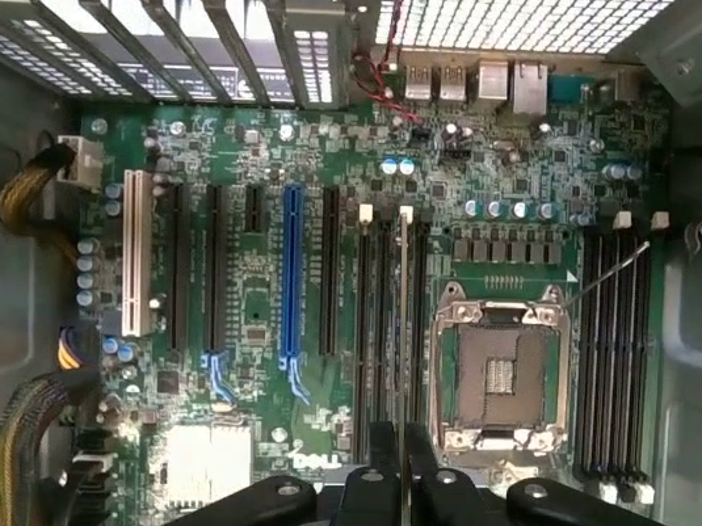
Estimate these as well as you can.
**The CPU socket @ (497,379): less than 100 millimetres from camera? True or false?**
False

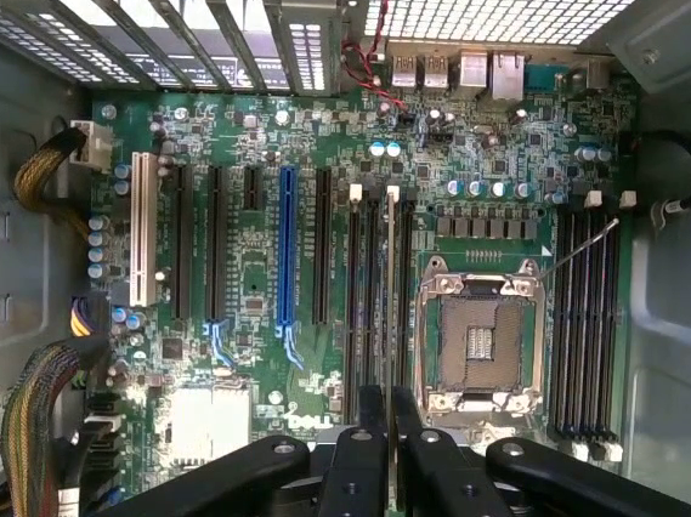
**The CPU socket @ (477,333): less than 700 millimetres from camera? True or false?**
True

